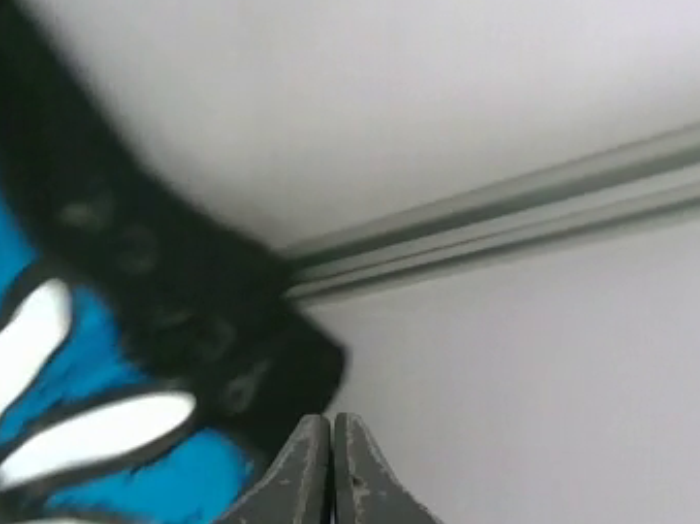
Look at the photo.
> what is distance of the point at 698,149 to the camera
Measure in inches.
13.6
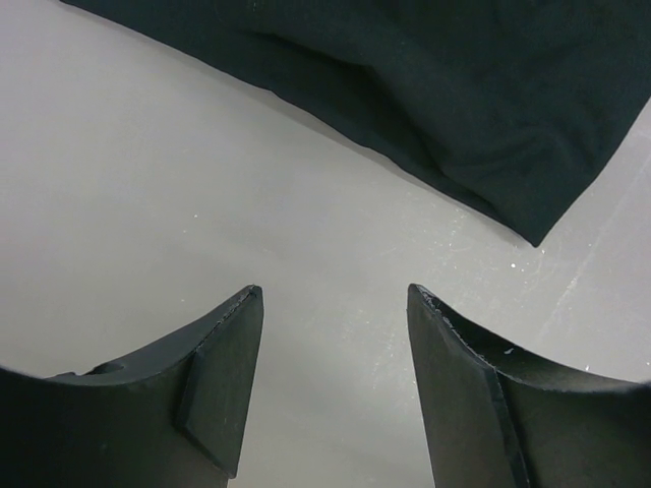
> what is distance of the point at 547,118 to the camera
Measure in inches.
9.4
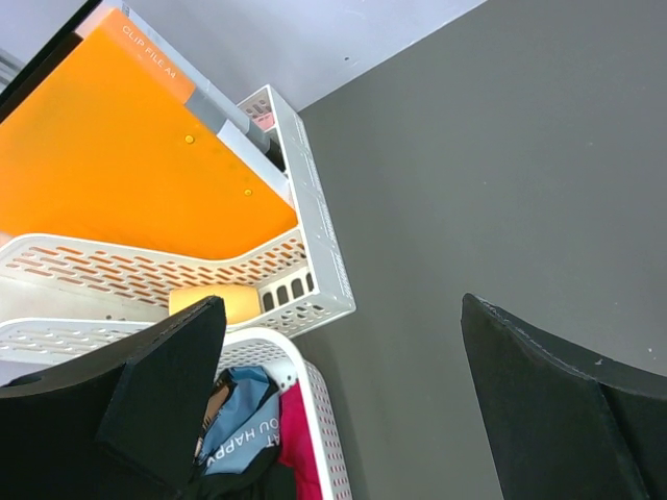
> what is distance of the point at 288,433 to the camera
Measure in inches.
17.3
